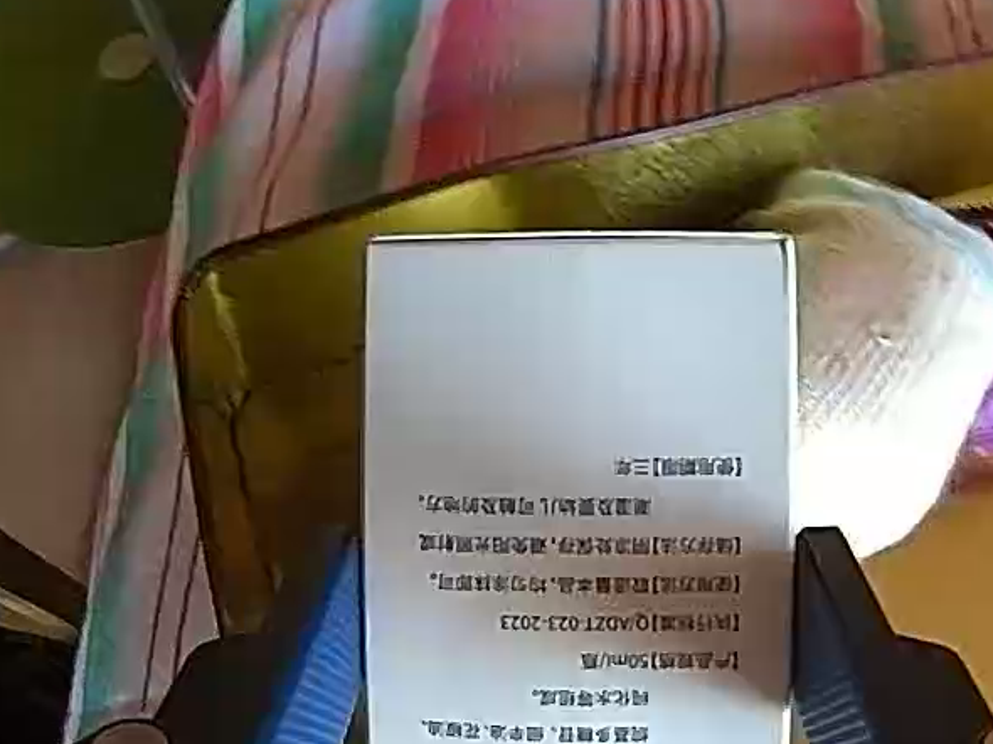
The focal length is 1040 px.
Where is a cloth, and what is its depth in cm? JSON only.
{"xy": [891, 344], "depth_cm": 16.8}
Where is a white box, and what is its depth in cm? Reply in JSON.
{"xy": [579, 613], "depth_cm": 11.5}
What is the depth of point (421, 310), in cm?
12.4
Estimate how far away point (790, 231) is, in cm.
18.3
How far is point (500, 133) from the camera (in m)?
0.24
